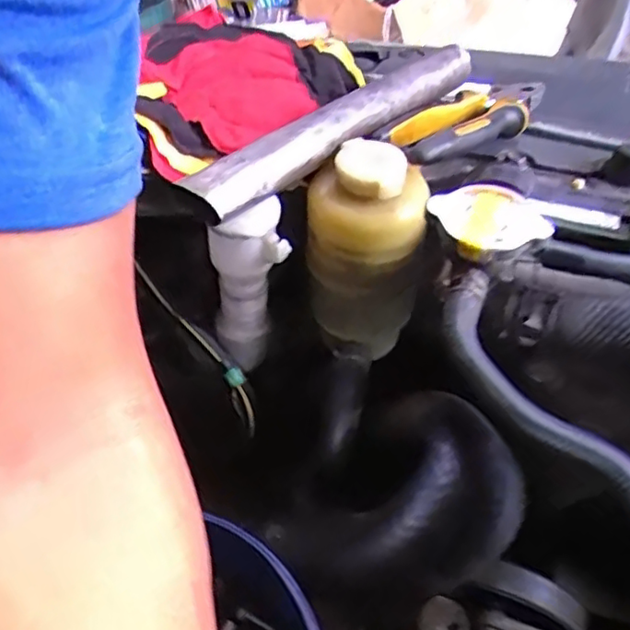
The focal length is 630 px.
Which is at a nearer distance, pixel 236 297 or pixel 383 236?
pixel 383 236

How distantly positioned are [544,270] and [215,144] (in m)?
0.205

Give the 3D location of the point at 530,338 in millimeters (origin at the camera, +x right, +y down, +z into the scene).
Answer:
(104, 11, 307)

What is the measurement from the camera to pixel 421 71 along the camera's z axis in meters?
0.420

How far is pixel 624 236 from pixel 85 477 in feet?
0.931

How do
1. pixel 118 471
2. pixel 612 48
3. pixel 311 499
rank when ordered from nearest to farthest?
pixel 118 471 → pixel 311 499 → pixel 612 48

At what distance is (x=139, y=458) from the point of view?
8.43 inches

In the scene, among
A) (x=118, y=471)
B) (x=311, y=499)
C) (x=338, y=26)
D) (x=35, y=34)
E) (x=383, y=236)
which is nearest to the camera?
(x=35, y=34)

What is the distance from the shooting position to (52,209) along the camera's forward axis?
186mm

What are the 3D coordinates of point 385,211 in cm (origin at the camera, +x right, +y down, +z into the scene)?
(3.9, -5.7, 35.1)

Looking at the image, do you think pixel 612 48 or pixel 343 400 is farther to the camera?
pixel 612 48

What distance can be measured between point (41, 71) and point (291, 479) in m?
0.353

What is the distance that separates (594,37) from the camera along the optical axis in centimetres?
86.9

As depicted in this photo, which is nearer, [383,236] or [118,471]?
[118,471]

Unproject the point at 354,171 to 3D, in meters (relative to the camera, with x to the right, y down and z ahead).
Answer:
(0.022, -0.081, 0.357)

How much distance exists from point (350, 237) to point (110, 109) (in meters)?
0.178

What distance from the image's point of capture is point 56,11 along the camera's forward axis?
0.606ft

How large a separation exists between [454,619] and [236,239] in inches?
10.05

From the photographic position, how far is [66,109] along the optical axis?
0.630 ft

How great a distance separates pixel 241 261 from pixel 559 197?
0.183 m

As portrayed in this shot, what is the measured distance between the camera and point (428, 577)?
1.214ft

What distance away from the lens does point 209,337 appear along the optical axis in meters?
0.422

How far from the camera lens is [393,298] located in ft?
1.359
